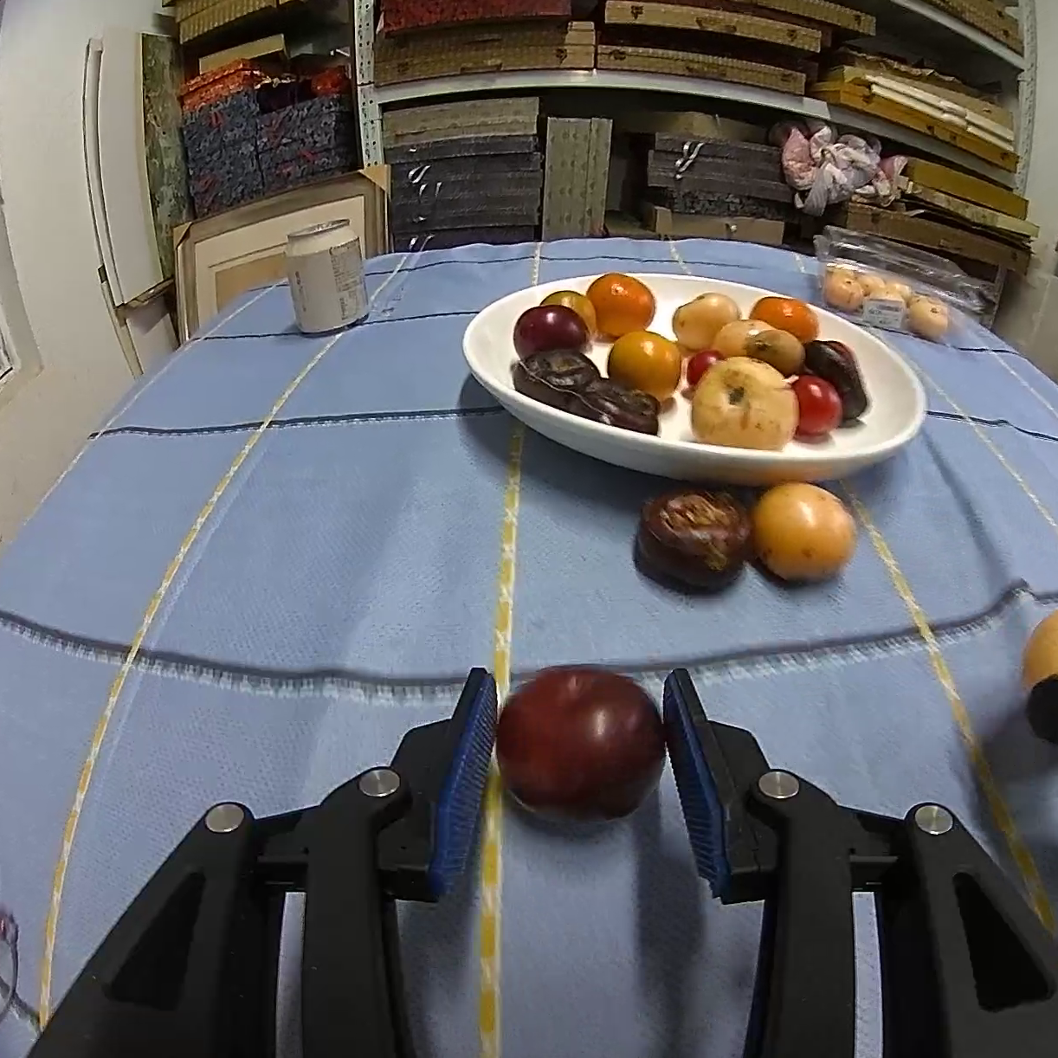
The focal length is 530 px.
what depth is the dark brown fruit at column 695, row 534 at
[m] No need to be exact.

Approx. 0.18 m

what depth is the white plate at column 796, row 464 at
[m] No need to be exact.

Approx. 0.18 m

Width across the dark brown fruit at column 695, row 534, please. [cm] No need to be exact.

Approx. 4 cm

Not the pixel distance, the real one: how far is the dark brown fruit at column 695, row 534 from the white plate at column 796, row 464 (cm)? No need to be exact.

Approx. 5 cm

